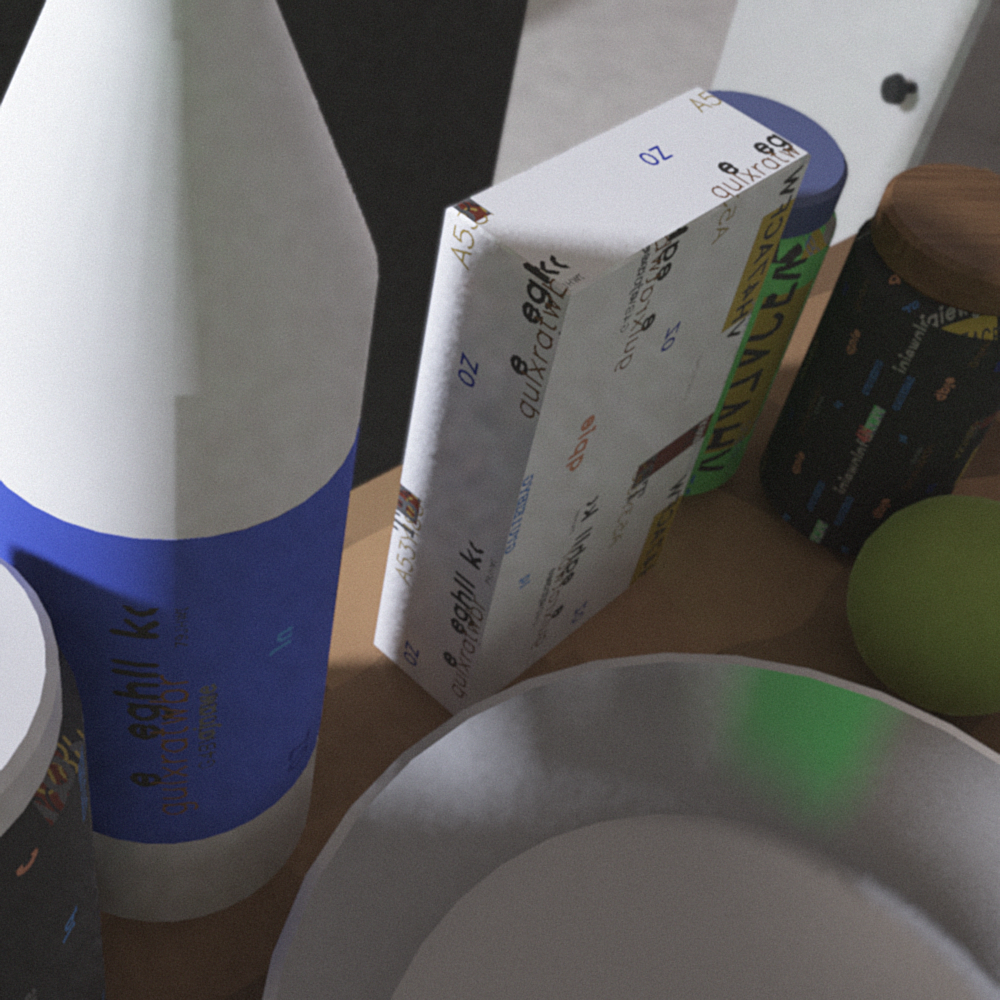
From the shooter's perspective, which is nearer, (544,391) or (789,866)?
(544,391)

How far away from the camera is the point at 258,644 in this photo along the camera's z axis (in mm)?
290

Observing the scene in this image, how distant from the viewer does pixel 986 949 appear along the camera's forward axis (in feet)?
1.277

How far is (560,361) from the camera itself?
12.57 inches

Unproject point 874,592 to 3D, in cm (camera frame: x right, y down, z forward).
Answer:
(11.4, 2.8, 42.8)

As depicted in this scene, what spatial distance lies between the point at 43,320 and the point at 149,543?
0.048m

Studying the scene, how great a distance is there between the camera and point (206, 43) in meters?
0.210

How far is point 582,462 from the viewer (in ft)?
1.205

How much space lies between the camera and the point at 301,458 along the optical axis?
257 millimetres

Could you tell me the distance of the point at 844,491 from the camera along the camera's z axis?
1.539ft

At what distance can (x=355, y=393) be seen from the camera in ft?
0.874

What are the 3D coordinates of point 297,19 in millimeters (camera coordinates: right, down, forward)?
(-111, -263, 773)

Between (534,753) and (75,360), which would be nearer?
(75,360)

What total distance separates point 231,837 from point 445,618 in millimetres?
89

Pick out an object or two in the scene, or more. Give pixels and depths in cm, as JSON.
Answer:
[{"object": "jar", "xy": [895, 363], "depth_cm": 43.0}]

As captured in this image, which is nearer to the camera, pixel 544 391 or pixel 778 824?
pixel 544 391

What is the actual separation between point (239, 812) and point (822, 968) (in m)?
0.164

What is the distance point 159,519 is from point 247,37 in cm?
8.6
